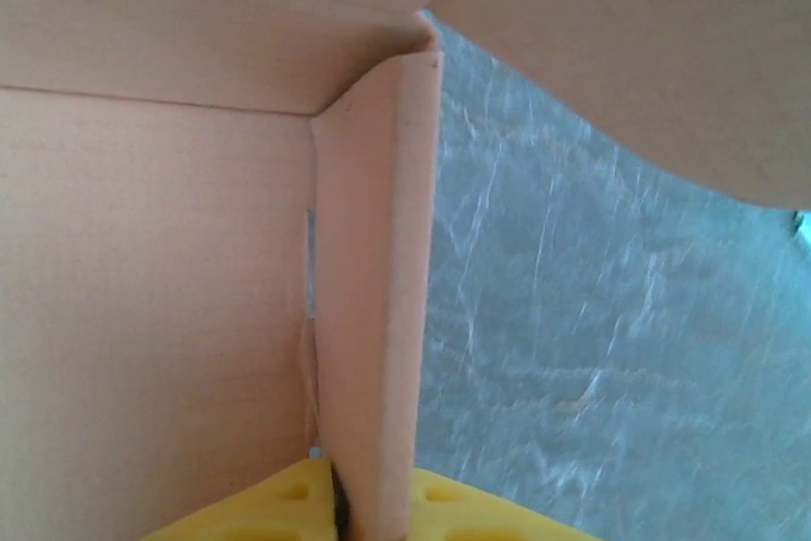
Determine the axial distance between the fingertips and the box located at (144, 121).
about 1.0in
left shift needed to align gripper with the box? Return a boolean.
true
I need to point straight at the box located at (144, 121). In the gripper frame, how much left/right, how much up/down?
1.5in to the left; 2.3in up
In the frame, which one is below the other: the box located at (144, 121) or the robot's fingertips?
the robot's fingertips
